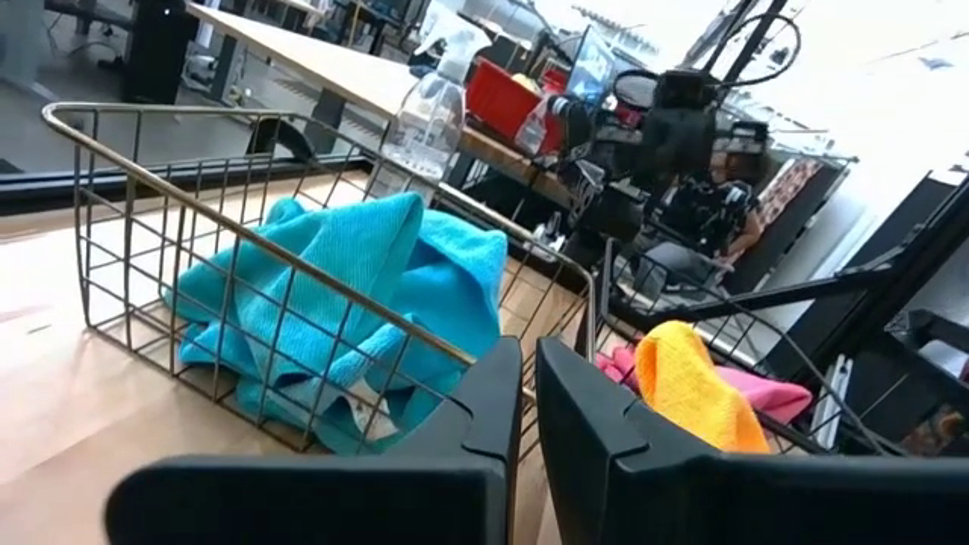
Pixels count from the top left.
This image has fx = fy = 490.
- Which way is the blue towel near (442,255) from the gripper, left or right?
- left
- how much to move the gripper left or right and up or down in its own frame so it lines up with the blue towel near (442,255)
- 0.043 m to the left, 0.048 m down
